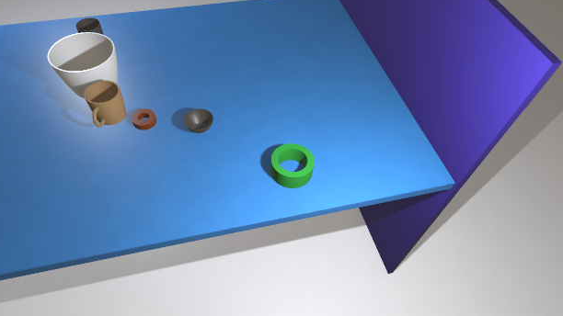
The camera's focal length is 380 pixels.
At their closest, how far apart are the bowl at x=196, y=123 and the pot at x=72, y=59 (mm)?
260 mm
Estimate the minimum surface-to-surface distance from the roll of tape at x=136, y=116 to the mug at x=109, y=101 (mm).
27 mm
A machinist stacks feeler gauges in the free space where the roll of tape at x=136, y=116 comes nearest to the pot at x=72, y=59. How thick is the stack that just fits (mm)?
127 mm
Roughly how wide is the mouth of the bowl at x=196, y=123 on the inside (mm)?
78 mm
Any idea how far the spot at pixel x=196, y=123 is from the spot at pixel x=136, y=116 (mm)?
170 mm
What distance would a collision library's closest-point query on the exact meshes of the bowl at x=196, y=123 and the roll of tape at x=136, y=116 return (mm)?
92 mm
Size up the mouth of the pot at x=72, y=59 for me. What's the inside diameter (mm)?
173 mm
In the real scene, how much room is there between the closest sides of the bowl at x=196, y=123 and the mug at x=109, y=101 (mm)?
180 mm
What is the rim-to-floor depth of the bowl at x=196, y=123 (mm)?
34 mm
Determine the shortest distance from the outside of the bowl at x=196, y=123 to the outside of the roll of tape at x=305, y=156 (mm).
196 mm
